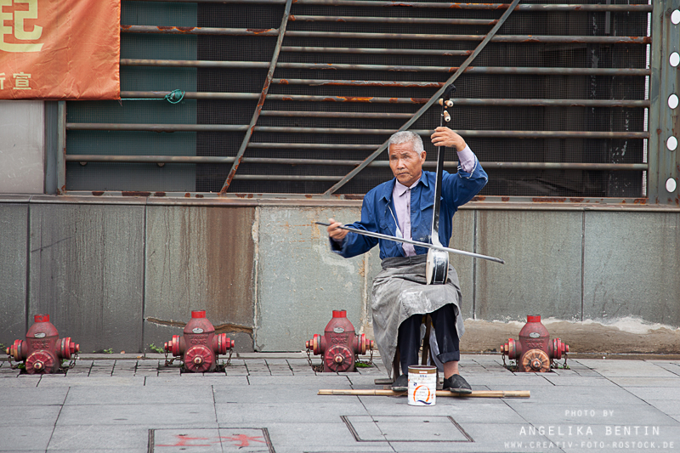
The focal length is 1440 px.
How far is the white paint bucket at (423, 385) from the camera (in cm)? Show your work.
Opposite edges: (422, 365), (422, 405)
True span ≈ 24.7 cm
Apparent span = 405 − 365 = 40 px
Distance = focal length × true span / apparent span = 1440 × 24.7 / 40 = 889.2 cm
